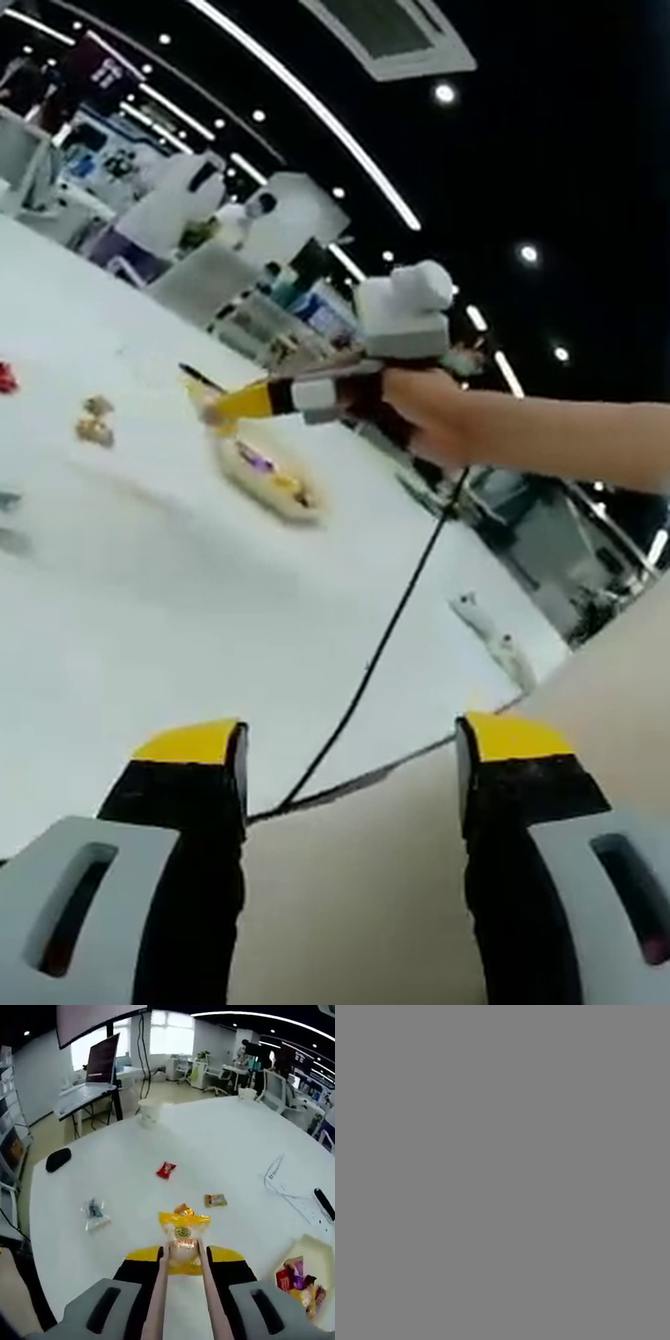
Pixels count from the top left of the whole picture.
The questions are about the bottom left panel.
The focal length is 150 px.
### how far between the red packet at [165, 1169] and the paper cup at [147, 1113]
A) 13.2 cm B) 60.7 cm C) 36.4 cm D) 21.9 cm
D

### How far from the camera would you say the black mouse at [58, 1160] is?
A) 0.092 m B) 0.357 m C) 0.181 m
B

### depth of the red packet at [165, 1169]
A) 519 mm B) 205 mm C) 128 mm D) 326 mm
D

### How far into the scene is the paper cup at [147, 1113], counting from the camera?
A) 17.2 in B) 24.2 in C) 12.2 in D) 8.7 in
A

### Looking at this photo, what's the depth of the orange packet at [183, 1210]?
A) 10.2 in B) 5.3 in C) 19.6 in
A

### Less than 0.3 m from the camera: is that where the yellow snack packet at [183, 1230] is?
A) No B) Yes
B

